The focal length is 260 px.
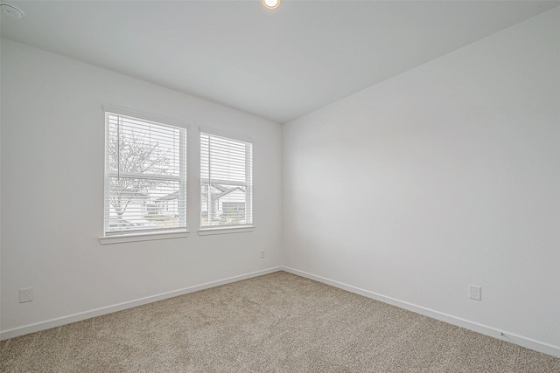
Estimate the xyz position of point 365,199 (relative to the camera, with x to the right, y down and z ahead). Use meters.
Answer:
(1.07, 0.16, 3.21)

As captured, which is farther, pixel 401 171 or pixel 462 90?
pixel 401 171

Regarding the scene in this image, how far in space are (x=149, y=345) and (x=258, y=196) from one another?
2442 mm

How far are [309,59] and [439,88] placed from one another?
134 centimetres

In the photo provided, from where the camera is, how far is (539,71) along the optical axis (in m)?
2.01

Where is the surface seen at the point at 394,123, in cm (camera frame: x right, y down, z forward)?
(132, -73, 295)

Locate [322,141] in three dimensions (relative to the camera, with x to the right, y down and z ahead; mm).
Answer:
(629, -675, 3795)

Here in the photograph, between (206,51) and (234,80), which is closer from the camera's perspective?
(206,51)

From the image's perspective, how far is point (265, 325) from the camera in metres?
2.40

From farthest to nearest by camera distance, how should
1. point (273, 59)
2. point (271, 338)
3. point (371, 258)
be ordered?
point (371, 258), point (273, 59), point (271, 338)

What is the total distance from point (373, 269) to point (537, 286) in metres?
1.43

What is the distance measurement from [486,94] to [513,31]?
51 centimetres

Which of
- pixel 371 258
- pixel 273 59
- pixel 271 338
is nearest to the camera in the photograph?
pixel 271 338

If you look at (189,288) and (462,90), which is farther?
(189,288)

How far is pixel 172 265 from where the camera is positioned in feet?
10.3

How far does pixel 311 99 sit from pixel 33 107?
2.98 metres

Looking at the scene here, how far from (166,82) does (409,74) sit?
2.76 metres

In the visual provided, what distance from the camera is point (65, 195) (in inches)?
97.5

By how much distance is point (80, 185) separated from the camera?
256 cm

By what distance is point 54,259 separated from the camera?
240 centimetres

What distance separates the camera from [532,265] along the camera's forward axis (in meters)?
2.02

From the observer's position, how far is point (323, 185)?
12.3ft

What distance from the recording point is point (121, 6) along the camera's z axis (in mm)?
1896
